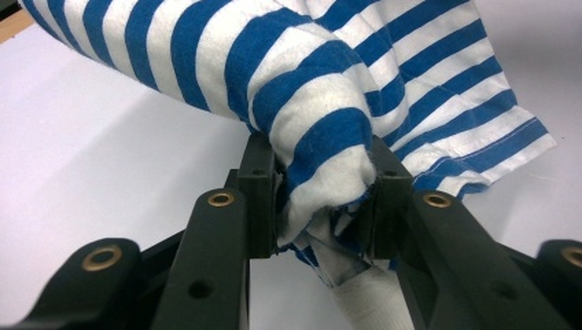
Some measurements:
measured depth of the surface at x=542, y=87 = 7.2 inches.
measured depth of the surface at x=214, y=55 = 3.4 inches.
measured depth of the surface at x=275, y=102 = 3.3 inches.
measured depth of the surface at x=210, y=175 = 6.9 inches.
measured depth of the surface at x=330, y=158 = 3.0 inches.
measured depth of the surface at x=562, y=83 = 7.2 inches.
